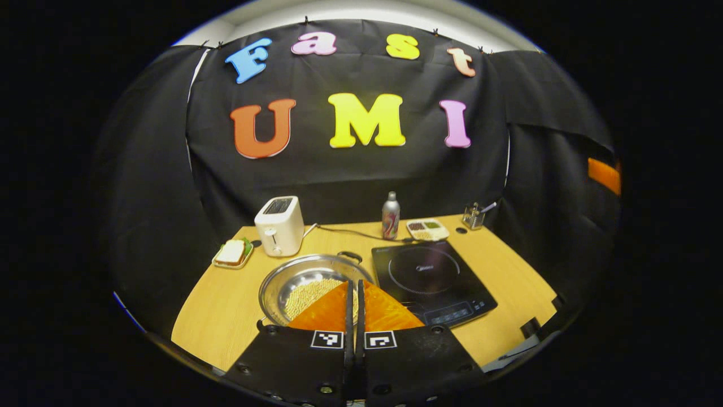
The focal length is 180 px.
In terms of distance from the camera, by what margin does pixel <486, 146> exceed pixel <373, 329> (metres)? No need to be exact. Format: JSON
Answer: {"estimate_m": 0.68}
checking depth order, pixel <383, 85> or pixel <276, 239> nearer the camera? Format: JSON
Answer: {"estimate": "pixel <276, 239>"}
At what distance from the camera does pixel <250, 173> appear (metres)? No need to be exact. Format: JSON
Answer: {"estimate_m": 0.71}
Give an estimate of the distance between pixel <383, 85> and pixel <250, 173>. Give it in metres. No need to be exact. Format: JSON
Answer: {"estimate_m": 0.78}
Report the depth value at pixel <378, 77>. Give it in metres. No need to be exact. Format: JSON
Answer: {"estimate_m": 0.65}
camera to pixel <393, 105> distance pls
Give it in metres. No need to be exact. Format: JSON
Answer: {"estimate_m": 0.71}
